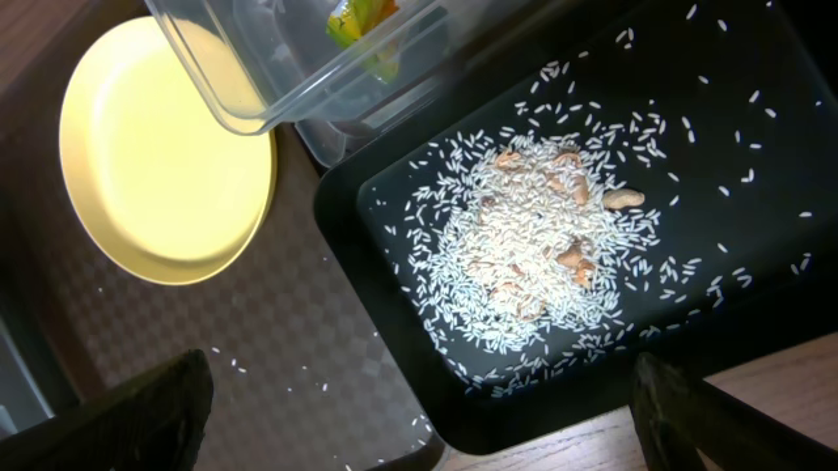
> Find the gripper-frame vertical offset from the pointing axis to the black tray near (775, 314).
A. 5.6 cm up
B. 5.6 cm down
B.
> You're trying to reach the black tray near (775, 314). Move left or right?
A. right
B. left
A.
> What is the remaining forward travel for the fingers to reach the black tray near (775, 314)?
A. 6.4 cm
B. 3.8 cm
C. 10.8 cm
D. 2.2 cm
C.
